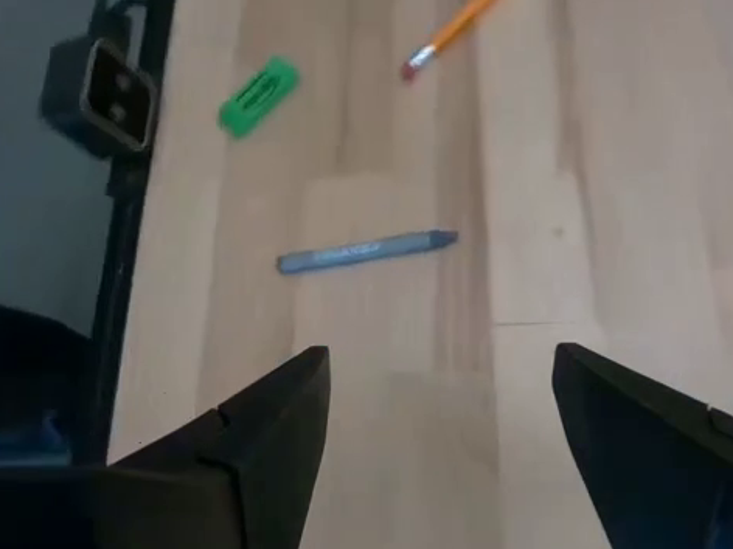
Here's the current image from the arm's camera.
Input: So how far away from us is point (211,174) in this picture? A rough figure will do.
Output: 28 centimeters
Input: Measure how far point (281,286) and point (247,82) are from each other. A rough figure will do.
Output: 12 centimeters
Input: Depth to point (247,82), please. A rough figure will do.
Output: 28 centimeters
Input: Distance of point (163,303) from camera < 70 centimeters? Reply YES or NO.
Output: YES
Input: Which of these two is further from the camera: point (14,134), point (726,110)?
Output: point (14,134)
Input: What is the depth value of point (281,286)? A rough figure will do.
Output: 25 centimeters
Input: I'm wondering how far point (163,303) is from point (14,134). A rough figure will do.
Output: 136 centimeters
